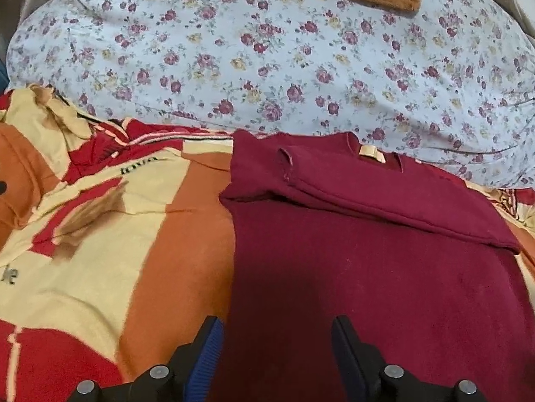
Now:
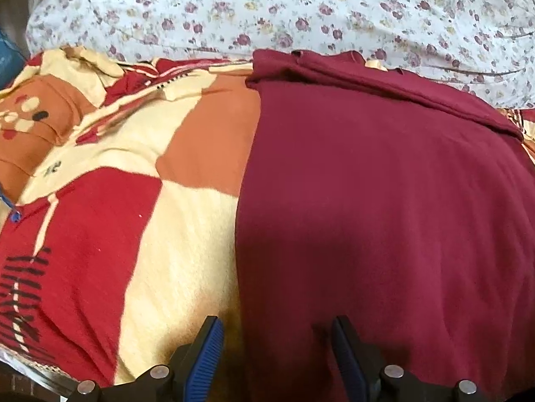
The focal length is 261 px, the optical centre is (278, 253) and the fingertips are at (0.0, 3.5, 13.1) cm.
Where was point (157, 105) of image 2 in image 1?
[115, 224]
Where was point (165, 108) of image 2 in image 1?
[123, 234]
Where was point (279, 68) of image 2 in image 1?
[261, 186]
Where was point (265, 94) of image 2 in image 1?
[241, 222]
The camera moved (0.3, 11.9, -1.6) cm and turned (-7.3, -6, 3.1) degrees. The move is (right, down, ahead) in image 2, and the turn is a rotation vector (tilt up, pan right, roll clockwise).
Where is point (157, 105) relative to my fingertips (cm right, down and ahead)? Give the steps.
Same point in image 1: (115, 224)
Lens distortion: too large to triangulate
Depth ≈ 23.4 cm
Right of the camera ≈ -13.5 cm
Down from the camera ≈ -16.5 cm
Offset = (right, down, depth) − fingertips = (-13.5, -16.5, 23.4) − (0.0, 3.5, 13.1) = (-13.5, -20.0, 10.3) cm
Between the fingers? no
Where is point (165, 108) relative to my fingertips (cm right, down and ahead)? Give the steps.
Same point in image 1: (123, 234)
Lens distortion: too large to triangulate
Depth ≈ 23.0 cm
Right of the camera ≈ -12.2 cm
Down from the camera ≈ -15.6 cm
Offset = (right, down, depth) − fingertips = (-12.2, -15.6, 23.0) − (0.0, 3.5, 13.1) = (-12.2, -19.1, 9.9) cm
Between the fingers? no
